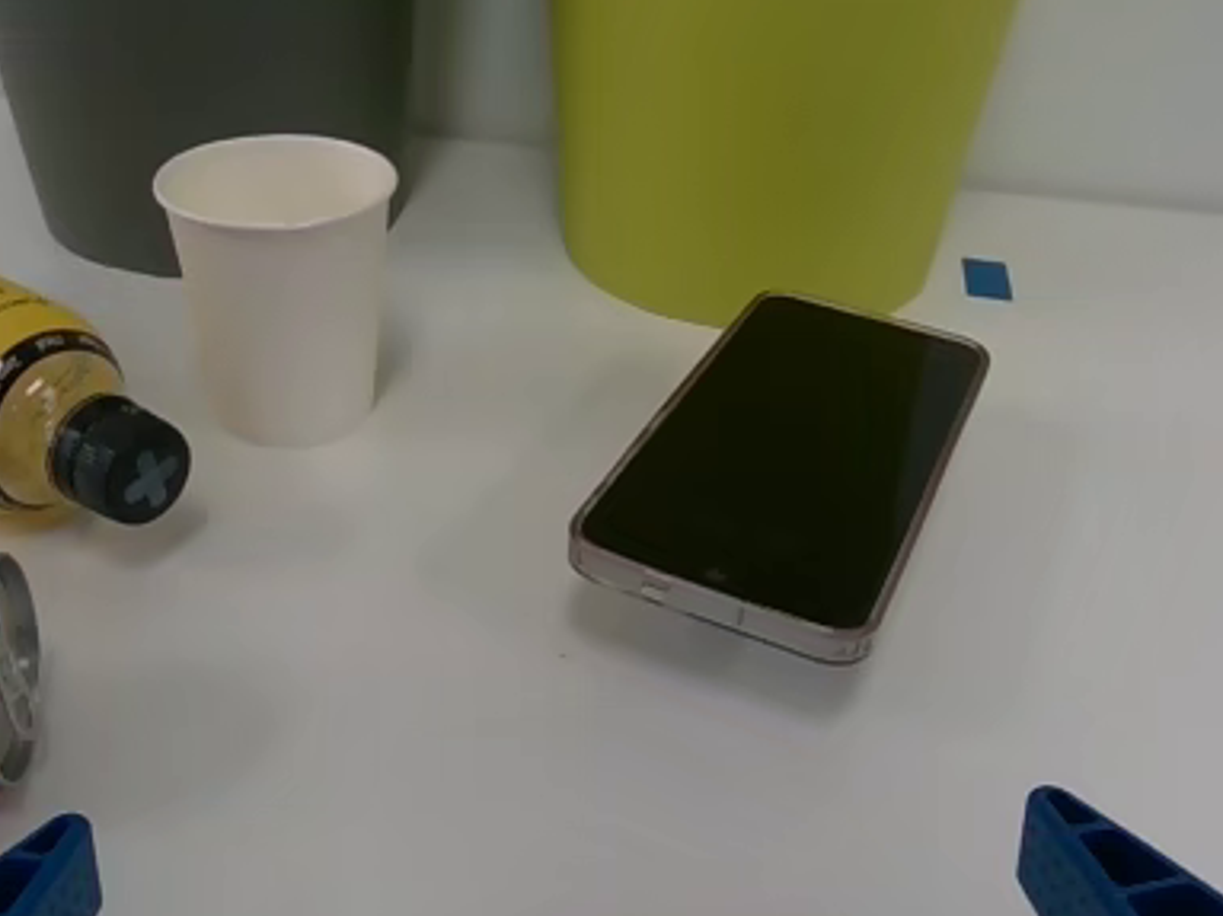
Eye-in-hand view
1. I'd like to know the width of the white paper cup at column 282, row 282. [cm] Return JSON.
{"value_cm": 6.1}
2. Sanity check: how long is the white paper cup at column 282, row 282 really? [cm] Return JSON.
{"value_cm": 10.0}
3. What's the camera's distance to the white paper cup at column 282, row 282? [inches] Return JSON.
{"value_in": 14.3}
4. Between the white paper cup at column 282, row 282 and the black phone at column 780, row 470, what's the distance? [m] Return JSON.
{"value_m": 0.152}
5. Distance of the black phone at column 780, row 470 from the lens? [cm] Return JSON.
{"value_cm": 34.1}
